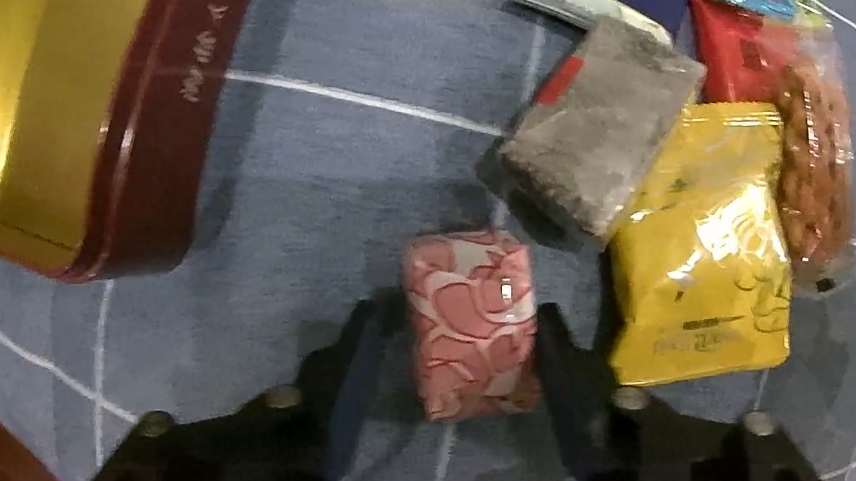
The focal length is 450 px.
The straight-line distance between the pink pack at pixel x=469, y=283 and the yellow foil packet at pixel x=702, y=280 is 3 inches.
